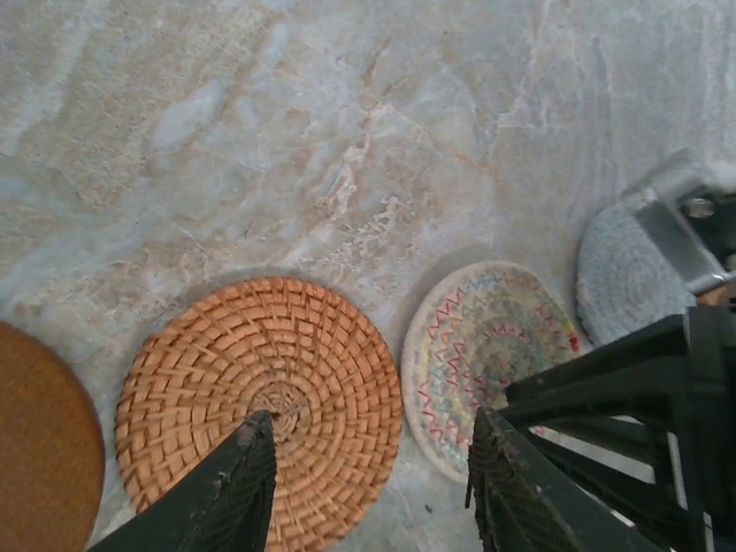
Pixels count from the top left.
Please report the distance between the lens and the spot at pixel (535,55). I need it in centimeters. 25.9 cm.
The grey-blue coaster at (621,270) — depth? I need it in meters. 0.262 m from the camera.
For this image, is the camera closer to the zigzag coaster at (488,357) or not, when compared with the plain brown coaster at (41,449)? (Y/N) N
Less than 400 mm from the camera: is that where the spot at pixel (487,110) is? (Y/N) Y
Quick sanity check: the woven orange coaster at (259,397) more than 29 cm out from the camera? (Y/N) N
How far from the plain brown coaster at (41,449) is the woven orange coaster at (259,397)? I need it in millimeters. About 67 mm, straight-line.
